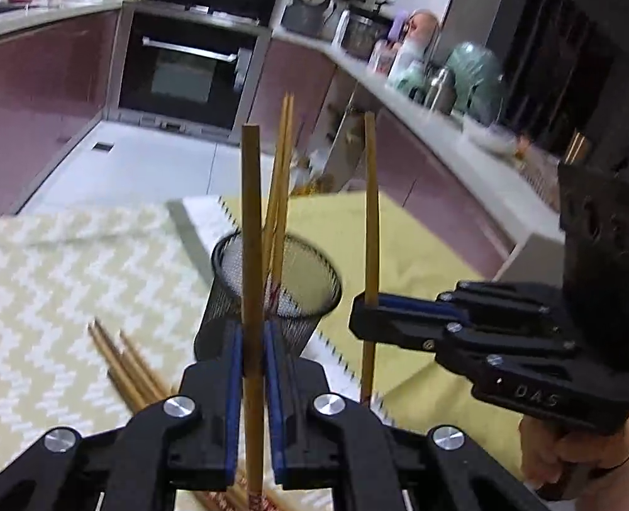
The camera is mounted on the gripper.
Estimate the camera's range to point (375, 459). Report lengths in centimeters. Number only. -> 6.8
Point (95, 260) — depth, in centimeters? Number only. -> 31.7
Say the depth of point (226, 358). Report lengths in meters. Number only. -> 0.101
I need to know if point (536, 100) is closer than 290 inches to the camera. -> yes
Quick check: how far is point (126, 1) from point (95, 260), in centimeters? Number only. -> 217.0
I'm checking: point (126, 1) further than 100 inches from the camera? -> no
